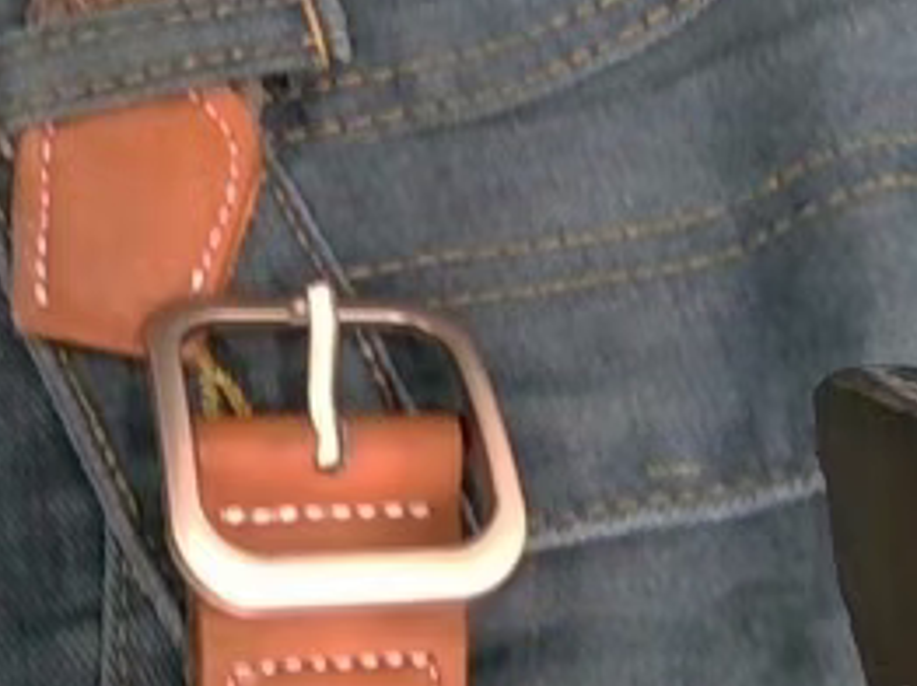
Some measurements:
- Judging by the image, how wide do you think the silver buckle near (250, 586) is, in cm? Round it. Reply in plain English.
- Looks like 4 centimeters.
- how far away is the silver buckle near (250, 586) from the camera in this shot
In cm, please. Round it. Reply in plain English.
- About 14 centimeters.
